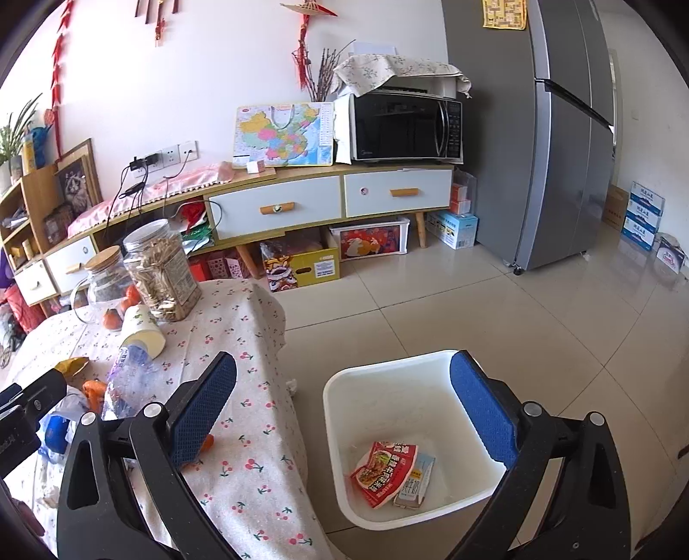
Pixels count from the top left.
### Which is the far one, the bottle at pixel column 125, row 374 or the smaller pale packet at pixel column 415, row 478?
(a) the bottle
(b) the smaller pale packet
b

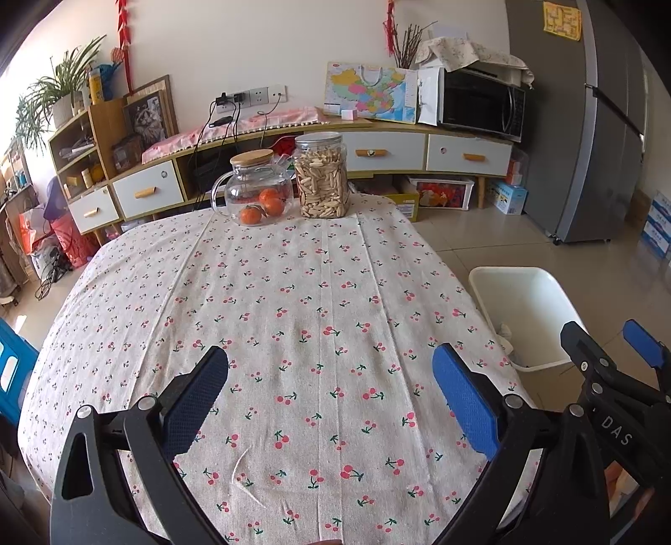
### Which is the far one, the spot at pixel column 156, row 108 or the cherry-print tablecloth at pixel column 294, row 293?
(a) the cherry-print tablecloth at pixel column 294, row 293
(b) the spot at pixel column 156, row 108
b

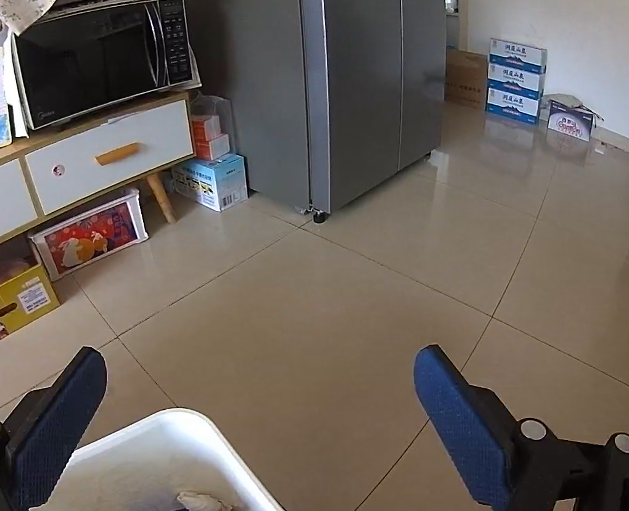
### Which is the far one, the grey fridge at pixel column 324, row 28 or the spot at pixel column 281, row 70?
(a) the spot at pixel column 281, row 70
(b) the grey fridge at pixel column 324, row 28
a

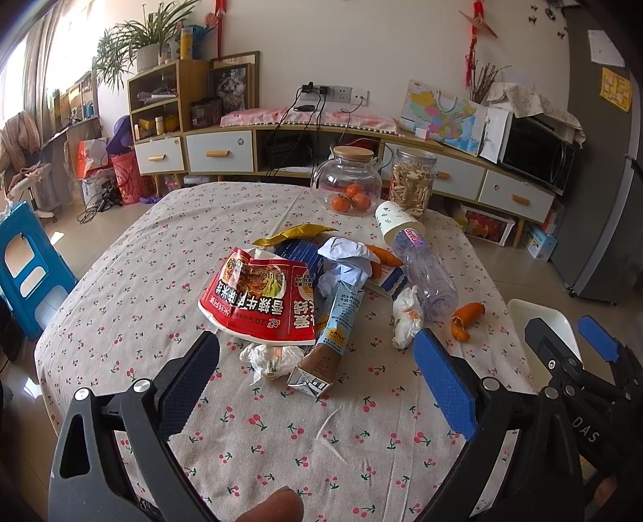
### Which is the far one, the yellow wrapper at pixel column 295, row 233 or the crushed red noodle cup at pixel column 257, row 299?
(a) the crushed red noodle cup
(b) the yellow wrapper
b

